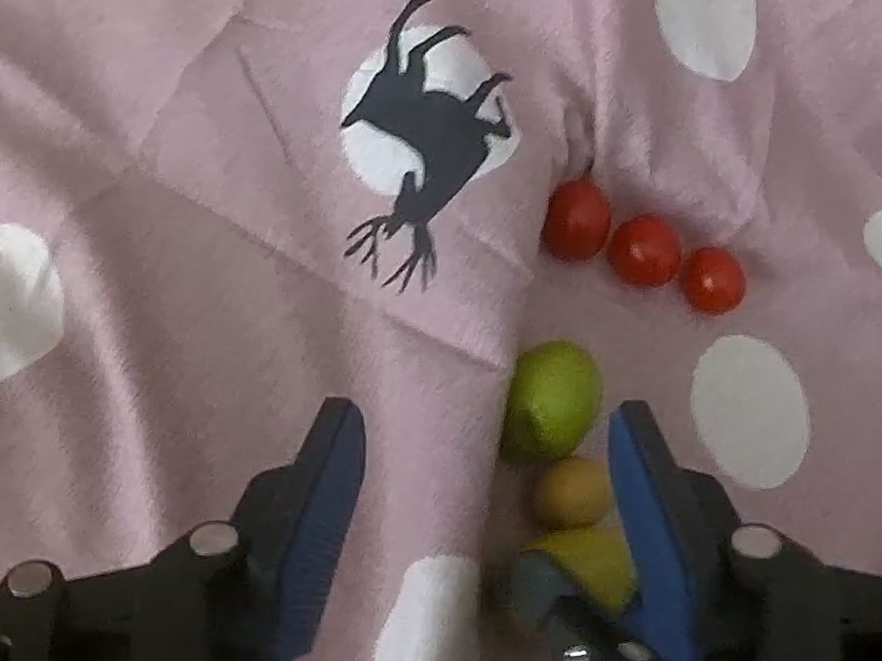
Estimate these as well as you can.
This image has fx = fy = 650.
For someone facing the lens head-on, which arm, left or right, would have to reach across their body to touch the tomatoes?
Right
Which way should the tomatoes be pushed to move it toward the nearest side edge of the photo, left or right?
Right
